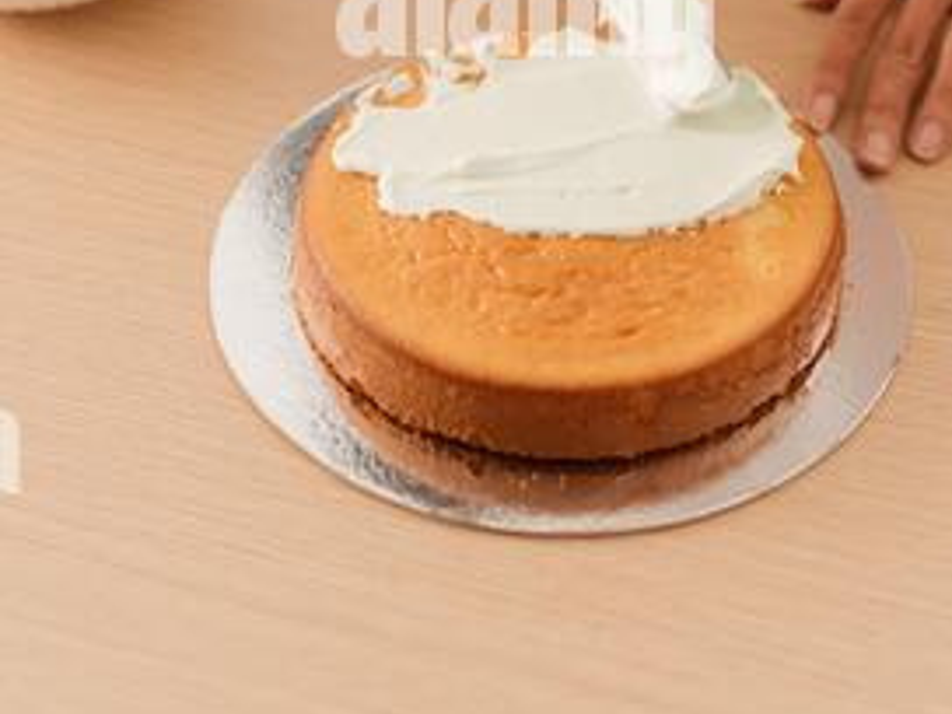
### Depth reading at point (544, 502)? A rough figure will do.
approx. 115 cm

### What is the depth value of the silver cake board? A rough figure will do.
approx. 115 cm

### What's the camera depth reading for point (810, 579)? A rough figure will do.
approx. 113 cm

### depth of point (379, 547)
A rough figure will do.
approx. 113 cm

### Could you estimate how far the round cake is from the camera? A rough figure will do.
approx. 117 cm

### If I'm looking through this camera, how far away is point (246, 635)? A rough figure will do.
approx. 111 cm

